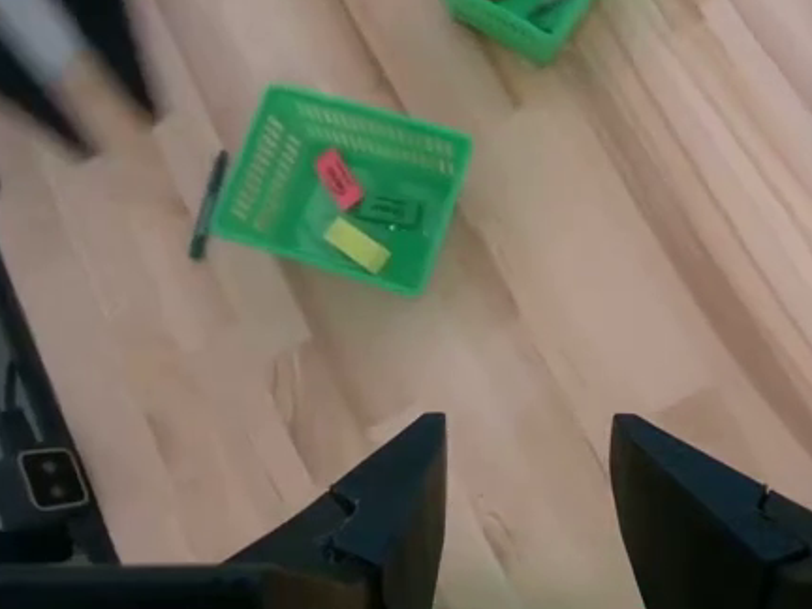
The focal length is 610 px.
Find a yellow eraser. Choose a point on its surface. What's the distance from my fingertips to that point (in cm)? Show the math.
Where the fingertips would meet: at (534, 436), depth ≈ 10.9 cm
Yellow eraser: at (346, 237), depth ≈ 44.4 cm
Forward = object depth - fingertip depth = 44.4 - 10.9 = 33.5 cm
Right of the fingertips ≈ -10.4 cm
Down from the fingertips ≈ -8.8 cm
Distance = √(forward² + right² + down²) = √(33.5² + (-10.4)² + (-8.8)²) = 36.2 cm
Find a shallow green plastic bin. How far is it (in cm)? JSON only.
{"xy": [405, 156], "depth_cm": 44.1}
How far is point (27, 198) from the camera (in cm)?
48.3
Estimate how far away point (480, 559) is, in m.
0.410
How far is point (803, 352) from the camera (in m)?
0.413
